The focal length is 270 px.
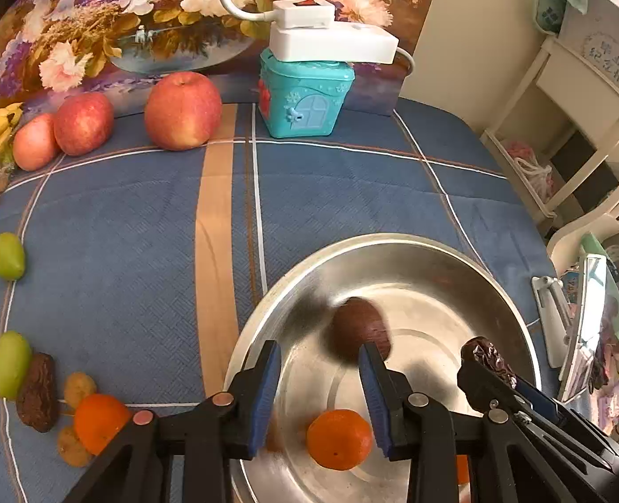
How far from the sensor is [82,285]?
14.7 centimetres

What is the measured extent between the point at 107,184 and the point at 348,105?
0.968 ft

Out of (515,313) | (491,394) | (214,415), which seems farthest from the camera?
(515,313)

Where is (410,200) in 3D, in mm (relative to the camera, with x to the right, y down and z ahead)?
(98, -51, 251)

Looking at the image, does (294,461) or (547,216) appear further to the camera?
(547,216)

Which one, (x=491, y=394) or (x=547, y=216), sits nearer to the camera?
(x=491, y=394)

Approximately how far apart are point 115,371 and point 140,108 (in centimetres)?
29.5

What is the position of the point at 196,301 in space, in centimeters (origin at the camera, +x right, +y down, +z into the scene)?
(-7.3, 3.1, 16.1)

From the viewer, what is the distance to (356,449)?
0.11 meters

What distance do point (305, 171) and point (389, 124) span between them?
6.84 inches

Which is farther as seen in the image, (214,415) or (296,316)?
(296,316)

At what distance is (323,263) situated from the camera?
161mm

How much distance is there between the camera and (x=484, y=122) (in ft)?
1.41

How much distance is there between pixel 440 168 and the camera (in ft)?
0.98

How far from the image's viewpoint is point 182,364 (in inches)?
5.58

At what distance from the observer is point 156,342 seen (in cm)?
14.4

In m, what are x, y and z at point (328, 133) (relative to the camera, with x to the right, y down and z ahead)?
(0.020, -0.130, 0.278)

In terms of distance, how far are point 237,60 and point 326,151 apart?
0.510 feet

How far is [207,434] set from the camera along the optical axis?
5.5 cm

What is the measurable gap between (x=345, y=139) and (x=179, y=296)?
23.0cm

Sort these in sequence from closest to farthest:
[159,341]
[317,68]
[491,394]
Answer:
[491,394]
[159,341]
[317,68]

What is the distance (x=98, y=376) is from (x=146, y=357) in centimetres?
4.1

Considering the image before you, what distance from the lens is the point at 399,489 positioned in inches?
4.77
